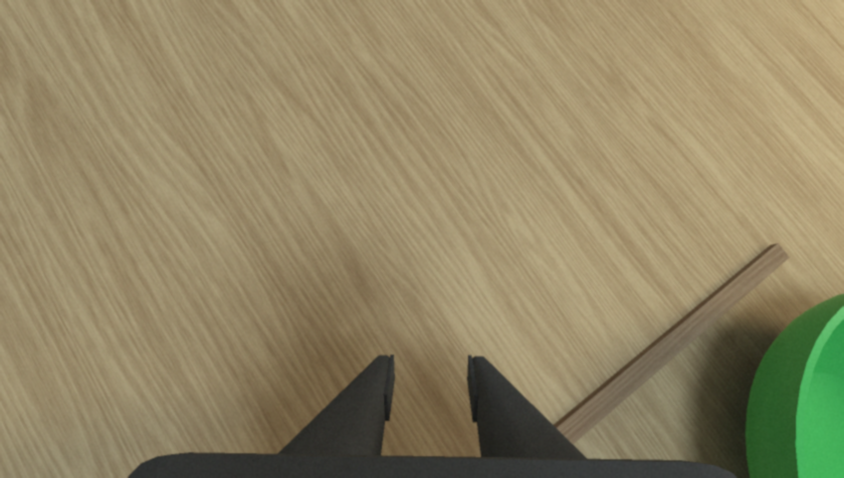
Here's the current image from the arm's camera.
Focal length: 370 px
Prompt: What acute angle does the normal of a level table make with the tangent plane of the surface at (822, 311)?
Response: ~8°

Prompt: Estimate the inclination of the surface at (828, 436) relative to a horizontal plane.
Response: ~0°

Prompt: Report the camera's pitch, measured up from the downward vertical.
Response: ~17°

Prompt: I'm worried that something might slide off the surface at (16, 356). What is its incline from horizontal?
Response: ~0°

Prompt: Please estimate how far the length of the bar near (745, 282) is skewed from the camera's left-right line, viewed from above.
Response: ~32°

